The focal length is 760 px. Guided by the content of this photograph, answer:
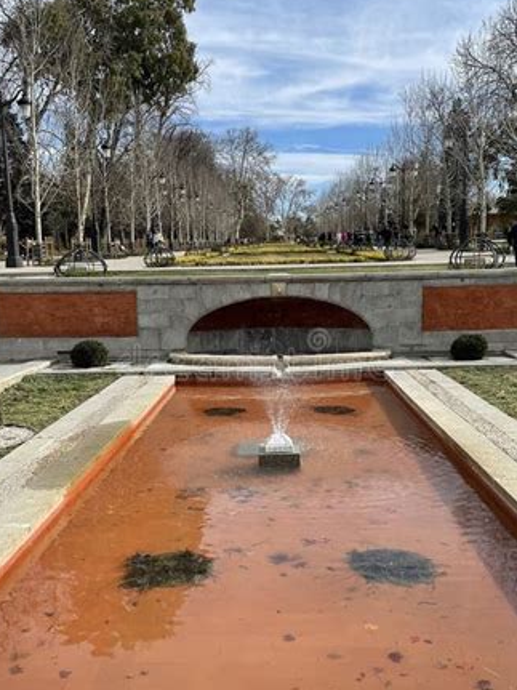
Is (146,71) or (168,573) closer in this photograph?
(168,573)

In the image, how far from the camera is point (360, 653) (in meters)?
4.11

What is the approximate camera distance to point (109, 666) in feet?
13.3

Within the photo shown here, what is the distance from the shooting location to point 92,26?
4112 cm

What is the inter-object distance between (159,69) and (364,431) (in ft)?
130

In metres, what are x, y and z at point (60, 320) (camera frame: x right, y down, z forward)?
(-4.04, -0.49, 15.45)

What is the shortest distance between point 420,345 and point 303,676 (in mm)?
12014

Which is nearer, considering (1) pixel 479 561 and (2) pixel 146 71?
(1) pixel 479 561

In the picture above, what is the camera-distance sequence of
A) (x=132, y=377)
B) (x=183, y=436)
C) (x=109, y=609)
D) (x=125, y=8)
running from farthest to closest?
(x=125, y=8), (x=132, y=377), (x=183, y=436), (x=109, y=609)

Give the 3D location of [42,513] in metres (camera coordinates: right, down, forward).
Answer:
(-1.69, 1.32, 5.92)

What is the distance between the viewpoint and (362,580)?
504 centimetres

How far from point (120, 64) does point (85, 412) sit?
3617 cm

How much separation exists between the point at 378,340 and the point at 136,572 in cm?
1089

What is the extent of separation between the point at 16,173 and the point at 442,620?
4354cm

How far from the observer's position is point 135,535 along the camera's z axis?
598cm

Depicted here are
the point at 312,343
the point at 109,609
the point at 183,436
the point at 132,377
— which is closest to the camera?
the point at 109,609

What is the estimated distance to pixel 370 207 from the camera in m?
78.3

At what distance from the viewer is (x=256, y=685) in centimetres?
383

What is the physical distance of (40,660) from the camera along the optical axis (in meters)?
4.14

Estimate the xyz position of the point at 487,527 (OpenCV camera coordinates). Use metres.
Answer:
(1.80, 1.44, 5.96)

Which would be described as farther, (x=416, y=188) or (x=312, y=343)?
(x=416, y=188)

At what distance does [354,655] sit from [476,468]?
3.33 m

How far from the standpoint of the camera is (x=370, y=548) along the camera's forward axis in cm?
560
